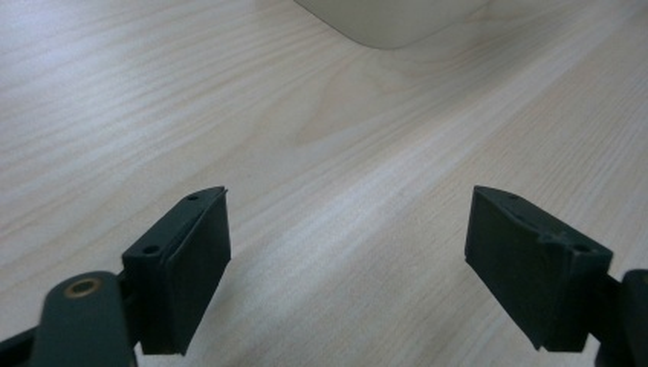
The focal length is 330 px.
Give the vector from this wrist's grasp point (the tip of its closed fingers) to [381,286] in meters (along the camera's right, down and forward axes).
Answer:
(0.010, 0.030, 0.004)

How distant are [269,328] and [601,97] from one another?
231mm

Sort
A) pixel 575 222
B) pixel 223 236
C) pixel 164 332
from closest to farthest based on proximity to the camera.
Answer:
pixel 164 332 < pixel 223 236 < pixel 575 222

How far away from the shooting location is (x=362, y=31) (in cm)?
18.8

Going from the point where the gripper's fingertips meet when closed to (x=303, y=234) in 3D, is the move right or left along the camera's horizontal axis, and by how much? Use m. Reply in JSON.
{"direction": "left", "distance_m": 0.018}

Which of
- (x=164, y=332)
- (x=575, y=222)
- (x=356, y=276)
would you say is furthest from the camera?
(x=575, y=222)

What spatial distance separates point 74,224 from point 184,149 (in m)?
0.047

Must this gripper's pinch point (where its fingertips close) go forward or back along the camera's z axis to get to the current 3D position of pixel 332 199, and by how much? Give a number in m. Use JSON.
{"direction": "forward", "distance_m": 0.021}

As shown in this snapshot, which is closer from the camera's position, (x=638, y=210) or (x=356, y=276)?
(x=356, y=276)

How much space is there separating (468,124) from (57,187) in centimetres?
18.3

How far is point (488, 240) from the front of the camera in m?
0.087

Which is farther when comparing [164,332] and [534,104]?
[534,104]

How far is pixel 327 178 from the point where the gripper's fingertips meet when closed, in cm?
3.0

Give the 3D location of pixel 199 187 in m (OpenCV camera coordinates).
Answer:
(-0.048, 0.002, 0.130)

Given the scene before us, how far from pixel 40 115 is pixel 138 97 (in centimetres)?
3.9

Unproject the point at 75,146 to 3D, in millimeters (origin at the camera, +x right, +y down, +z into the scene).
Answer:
(-100, -15, 133)

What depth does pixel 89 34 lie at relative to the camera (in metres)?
0.172

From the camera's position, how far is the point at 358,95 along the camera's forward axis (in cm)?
17.0

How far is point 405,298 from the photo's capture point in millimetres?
115

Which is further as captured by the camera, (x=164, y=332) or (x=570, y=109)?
(x=570, y=109)

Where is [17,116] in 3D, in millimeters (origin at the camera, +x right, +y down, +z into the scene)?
(-128, -28, 138)

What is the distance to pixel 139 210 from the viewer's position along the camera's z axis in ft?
0.399

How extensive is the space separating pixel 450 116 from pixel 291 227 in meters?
0.103

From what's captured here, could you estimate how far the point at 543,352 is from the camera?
0.110 metres

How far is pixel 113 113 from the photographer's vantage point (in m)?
0.145

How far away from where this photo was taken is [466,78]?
0.190 m
